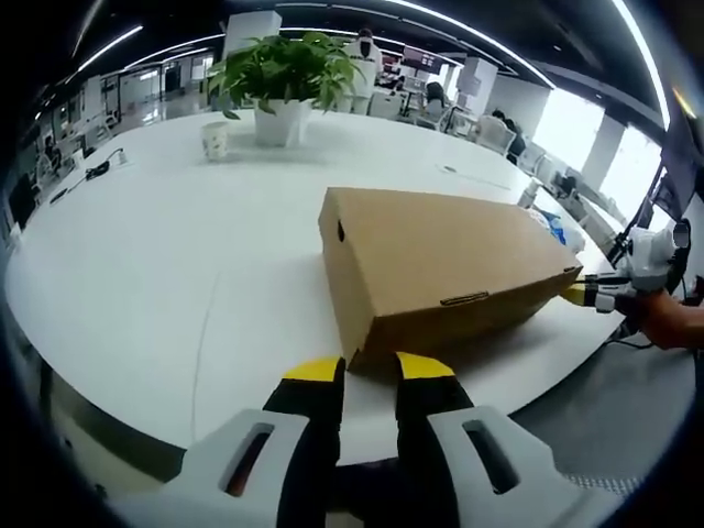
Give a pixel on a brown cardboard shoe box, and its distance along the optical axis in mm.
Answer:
[440,259], 168 mm

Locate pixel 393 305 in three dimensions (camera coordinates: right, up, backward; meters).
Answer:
(0.018, -0.029, -0.132)

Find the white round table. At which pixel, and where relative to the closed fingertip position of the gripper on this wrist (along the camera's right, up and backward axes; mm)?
(164, 275), offset (-236, 26, -81)

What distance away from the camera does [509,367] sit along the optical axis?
20.8cm

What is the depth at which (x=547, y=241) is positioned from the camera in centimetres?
23.2

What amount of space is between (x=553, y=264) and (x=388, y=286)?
0.204 metres

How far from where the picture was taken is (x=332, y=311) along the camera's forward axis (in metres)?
0.229

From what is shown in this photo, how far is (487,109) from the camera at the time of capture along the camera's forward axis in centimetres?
489.0

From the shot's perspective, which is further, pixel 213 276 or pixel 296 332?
pixel 213 276

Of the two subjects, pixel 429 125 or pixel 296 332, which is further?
pixel 429 125

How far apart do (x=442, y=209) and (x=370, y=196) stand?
0.075 meters

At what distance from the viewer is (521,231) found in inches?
9.15

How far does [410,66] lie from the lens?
2534 mm

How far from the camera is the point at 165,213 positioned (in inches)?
10.93

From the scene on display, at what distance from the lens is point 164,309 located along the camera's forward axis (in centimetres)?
17.8

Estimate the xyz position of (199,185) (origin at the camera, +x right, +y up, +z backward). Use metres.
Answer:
(-0.305, 0.132, -0.346)

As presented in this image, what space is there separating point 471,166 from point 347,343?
768 mm

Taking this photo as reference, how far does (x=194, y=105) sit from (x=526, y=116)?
25.476 feet

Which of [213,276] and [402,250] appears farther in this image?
[213,276]
